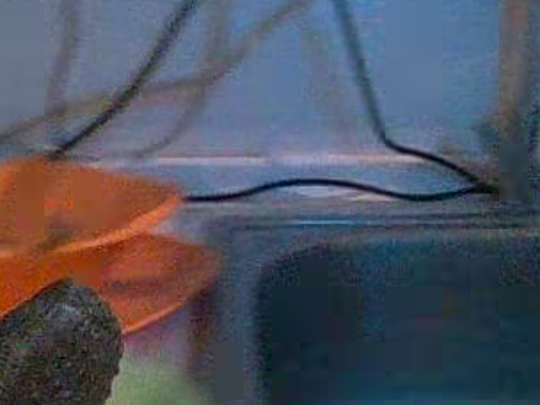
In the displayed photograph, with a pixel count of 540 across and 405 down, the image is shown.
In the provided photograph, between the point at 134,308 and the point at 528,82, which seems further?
the point at 528,82

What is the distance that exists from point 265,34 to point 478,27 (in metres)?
0.175

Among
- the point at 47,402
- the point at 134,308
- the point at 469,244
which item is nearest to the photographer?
the point at 47,402

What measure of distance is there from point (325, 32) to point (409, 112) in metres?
0.098

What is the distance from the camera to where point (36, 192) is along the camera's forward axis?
0.490 metres

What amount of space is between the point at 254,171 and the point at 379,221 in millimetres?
120

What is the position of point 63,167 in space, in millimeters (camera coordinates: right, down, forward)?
(-143, -23, 496)

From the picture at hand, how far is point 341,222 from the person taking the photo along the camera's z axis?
1.903 feet

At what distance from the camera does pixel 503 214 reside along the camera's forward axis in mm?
600

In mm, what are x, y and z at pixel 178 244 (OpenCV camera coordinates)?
(-63, 29, 487)

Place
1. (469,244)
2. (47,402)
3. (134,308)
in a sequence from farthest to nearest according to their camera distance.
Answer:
(469,244), (134,308), (47,402)

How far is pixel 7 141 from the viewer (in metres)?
0.598

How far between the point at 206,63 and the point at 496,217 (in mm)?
271

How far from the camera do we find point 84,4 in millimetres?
572

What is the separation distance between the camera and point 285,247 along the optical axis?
0.531 m

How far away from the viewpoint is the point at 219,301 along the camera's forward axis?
44.2cm

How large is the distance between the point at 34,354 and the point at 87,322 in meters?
0.016

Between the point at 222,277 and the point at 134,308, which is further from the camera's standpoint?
the point at 222,277

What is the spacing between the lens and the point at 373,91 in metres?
0.606

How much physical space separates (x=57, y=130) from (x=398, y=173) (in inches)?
11.49

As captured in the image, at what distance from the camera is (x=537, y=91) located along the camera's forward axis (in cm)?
58.3

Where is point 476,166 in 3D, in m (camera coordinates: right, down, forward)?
(0.180, -0.031, 0.625)

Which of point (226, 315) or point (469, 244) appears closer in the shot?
point (226, 315)
